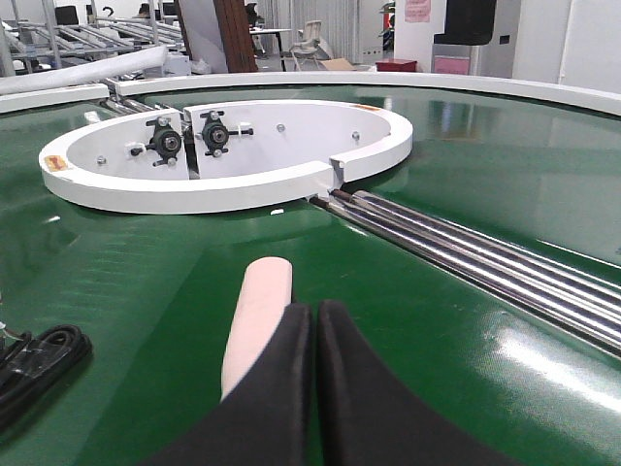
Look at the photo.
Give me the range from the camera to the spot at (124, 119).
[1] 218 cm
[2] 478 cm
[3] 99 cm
3
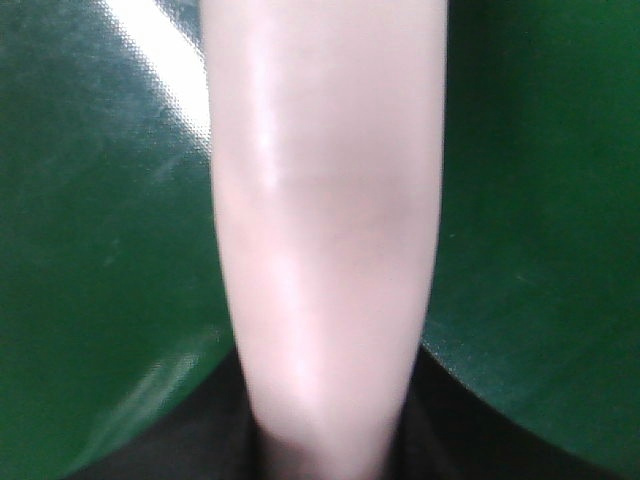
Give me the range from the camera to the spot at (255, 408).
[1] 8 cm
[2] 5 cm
1
